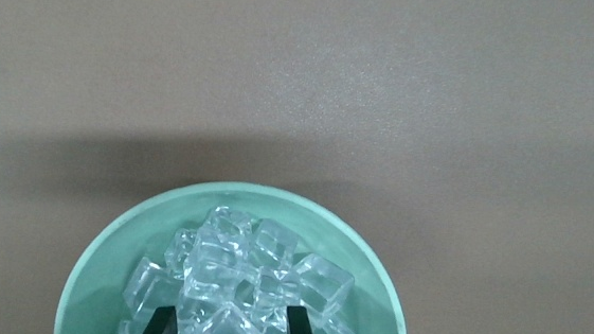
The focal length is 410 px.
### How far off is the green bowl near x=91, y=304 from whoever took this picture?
17 cm.

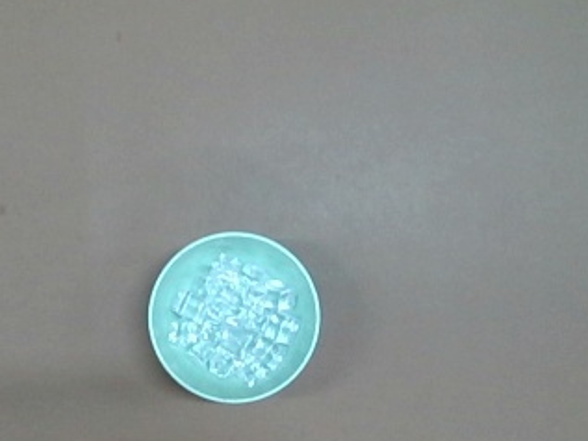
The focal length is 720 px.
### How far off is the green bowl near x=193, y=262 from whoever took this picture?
59 cm.

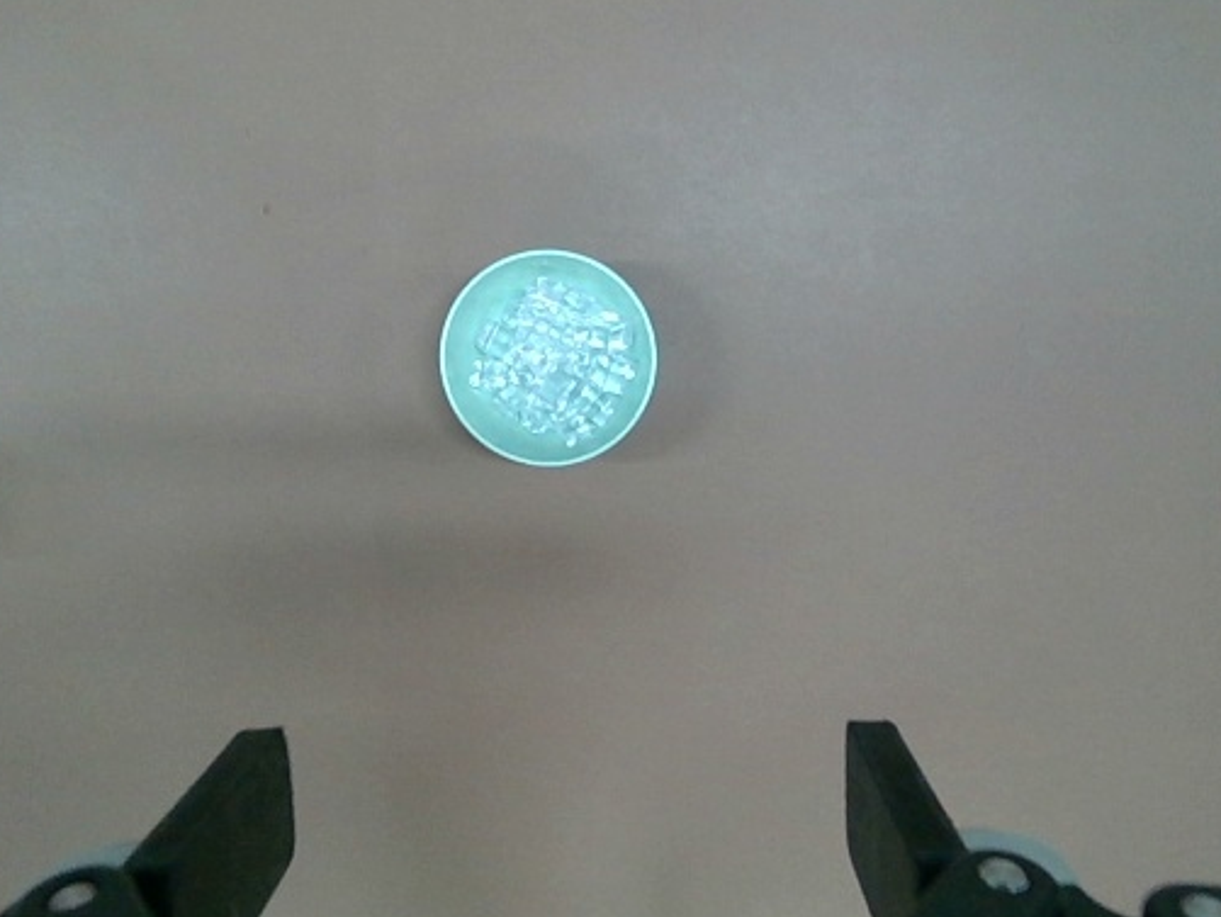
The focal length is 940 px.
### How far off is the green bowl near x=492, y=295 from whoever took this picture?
61 cm.

